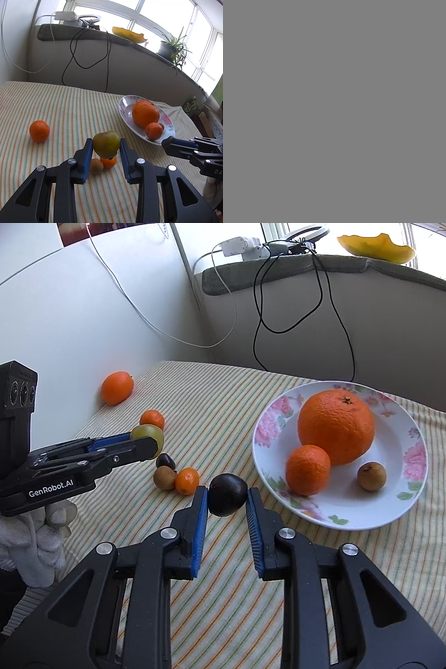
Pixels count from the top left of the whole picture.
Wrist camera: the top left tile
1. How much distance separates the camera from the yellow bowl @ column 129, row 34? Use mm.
407 mm
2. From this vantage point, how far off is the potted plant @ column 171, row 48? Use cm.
46.2 cm
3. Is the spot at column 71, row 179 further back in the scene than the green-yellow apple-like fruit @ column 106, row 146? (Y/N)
N
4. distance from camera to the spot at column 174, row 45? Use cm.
47.9 cm
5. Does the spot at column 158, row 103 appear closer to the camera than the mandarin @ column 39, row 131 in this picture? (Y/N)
N
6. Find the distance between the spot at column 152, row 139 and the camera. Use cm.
21.0 cm
